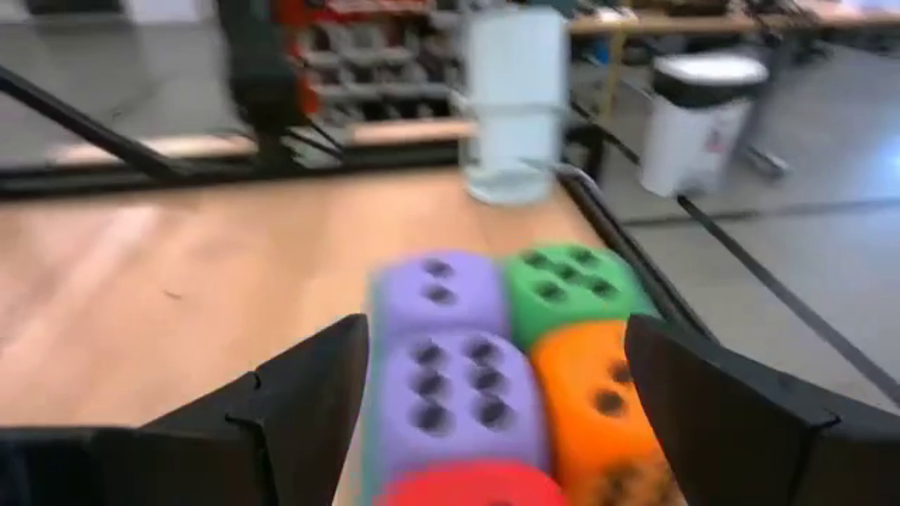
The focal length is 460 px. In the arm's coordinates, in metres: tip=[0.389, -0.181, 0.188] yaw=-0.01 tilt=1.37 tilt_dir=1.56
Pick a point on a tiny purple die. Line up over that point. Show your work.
Tiny purple die: pixel (460, 406)
Where the gripper would land: below the image
Offset right in the image ≈ -0.006 m
Offset up in the image ≈ 0.062 m
Image right, in the arm's axes = (cos(yaw), sin(yaw)) = (cos(-0.01), sin(-0.01)) = (1.000, -0.010)
Image up, in the arm's axes = (-sin(yaw), cos(yaw)) = (0.010, 1.000)
Move = offset right × image right + offset up × image up = -0.006 × (1.000, -0.010) + 0.062 × (0.010, 1.000) = (-0.005, 0.062) m
New position = tip + move = (0.389, -0.181) + (-0.005, 0.062) = (0.384, -0.119) m
Length of the move = √((-0.005)² + 0.062²) = 0.062 m
Lined up before the move (within 0.02 m)? 0.062 ≥ 0.02, so no
